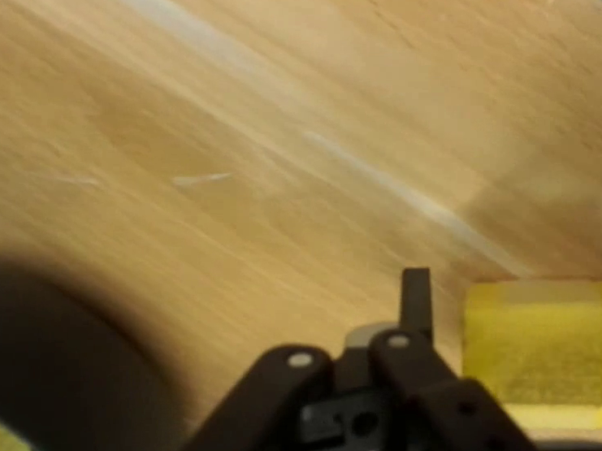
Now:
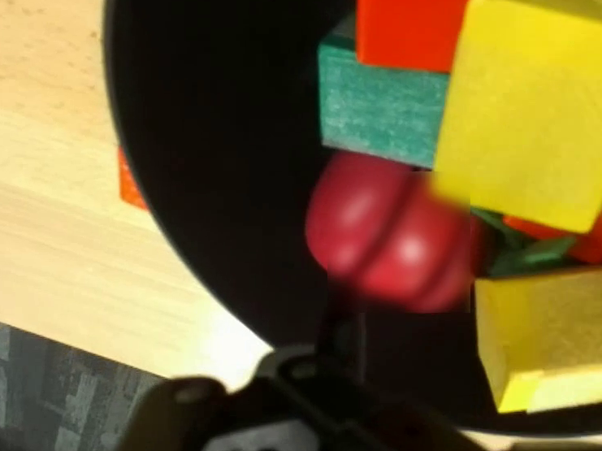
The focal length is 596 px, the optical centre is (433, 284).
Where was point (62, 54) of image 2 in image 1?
out of view
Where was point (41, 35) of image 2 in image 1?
out of view
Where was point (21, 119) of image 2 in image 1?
out of view
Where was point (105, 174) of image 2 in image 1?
out of view
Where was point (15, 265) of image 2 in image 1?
out of view
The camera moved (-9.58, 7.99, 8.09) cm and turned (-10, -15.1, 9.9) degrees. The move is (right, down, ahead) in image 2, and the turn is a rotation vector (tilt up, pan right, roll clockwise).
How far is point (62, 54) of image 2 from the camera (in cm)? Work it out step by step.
In image 1: out of view, so can't triangulate
Estimated depth ≈ 20.9 cm
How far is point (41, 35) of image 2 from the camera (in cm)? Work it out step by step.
In image 1: out of view, so can't triangulate
Estimated depth ≈ 20.6 cm
